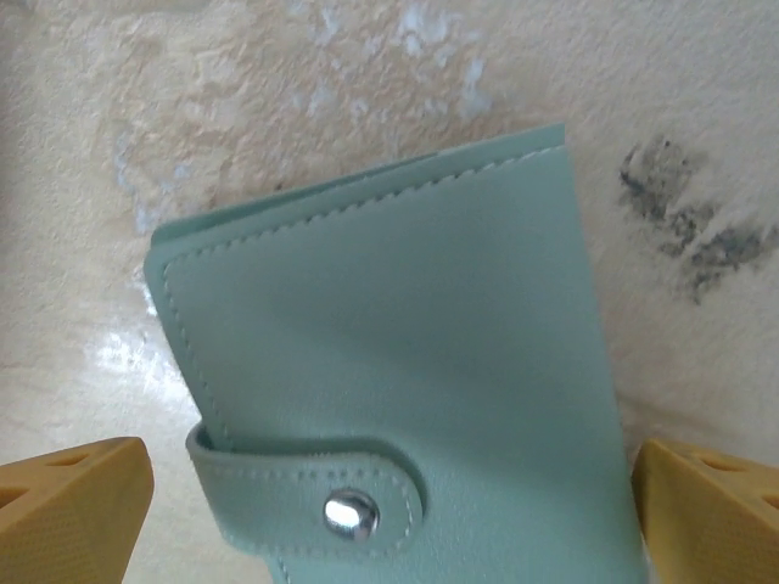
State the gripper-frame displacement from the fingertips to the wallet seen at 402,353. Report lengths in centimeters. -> right 0.2 centimeters, up 3.0 centimeters, back 0.7 centimeters
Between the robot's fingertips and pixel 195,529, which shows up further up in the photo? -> the robot's fingertips
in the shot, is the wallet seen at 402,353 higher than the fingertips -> yes
